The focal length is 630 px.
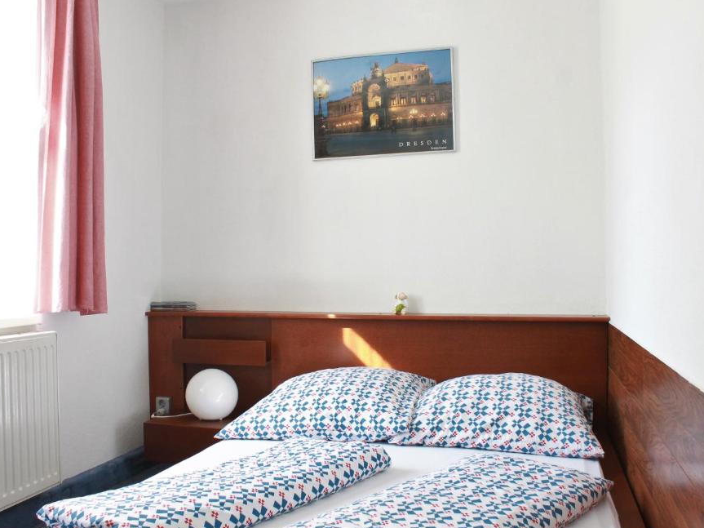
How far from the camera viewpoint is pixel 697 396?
1.11 m

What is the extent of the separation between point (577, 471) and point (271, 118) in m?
2.15

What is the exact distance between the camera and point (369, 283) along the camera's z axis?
2920mm

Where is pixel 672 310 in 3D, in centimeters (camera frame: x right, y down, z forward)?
(70, 10, 136)

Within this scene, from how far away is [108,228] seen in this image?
282 cm

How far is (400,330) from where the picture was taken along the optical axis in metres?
2.77

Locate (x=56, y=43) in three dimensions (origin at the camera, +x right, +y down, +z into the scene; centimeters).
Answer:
(-113, -84, 241)

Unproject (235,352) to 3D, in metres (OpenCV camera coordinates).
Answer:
(-0.54, 0.41, 2.91)

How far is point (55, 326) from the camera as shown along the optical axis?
2.49 metres

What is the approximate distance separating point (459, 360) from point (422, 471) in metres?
0.89

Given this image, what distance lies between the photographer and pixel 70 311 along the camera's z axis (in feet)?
8.24

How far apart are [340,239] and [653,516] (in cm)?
179

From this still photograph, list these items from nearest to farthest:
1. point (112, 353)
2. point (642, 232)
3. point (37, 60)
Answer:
1. point (642, 232)
2. point (37, 60)
3. point (112, 353)

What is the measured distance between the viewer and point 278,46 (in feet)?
10.1

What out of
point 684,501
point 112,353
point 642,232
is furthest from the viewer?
point 112,353

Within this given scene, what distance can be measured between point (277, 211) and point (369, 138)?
0.57 m

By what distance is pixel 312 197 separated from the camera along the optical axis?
9.88ft

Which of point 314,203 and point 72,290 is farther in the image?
point 314,203

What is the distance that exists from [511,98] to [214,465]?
194 cm

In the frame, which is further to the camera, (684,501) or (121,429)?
(121,429)

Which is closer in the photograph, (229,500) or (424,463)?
(229,500)

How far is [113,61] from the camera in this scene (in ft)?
9.42

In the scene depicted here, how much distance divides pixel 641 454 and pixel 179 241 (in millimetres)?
2307
